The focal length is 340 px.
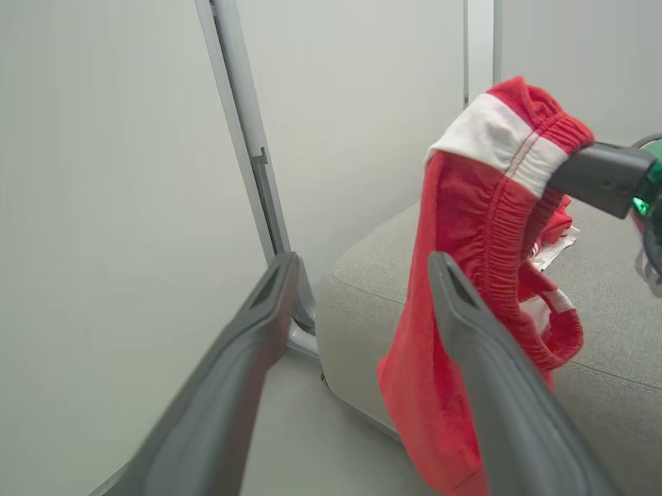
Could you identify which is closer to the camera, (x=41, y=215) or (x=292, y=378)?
(x=41, y=215)

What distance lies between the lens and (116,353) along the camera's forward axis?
575mm

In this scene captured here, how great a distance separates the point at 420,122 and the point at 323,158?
514mm

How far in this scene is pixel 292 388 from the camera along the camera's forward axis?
79.0 centimetres

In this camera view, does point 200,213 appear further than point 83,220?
Yes

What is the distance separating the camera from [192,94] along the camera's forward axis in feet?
1.911

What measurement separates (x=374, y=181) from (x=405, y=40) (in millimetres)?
445

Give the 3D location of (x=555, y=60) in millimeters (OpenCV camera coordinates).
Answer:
(776, -653, 1047)

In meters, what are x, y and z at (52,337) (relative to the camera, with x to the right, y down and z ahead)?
(-0.386, 0.125, 0.506)

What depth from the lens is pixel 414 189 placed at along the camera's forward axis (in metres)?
1.203

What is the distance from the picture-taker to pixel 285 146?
74.4 cm

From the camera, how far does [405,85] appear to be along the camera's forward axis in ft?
3.392

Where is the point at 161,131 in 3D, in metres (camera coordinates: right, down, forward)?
(-0.267, -0.185, 0.560)

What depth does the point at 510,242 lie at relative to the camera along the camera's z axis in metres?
0.133

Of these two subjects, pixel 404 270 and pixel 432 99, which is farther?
pixel 432 99

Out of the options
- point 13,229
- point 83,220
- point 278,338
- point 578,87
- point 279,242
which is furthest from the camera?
point 578,87

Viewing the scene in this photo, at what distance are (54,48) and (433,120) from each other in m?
1.079

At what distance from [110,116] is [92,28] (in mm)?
113

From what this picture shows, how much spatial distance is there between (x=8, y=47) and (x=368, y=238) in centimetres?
53.9

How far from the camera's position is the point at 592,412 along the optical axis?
0.923 feet

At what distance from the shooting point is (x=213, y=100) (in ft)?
2.003

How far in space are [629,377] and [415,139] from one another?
1009mm

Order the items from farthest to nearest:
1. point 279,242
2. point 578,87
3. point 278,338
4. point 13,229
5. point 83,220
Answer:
point 578,87, point 279,242, point 83,220, point 13,229, point 278,338
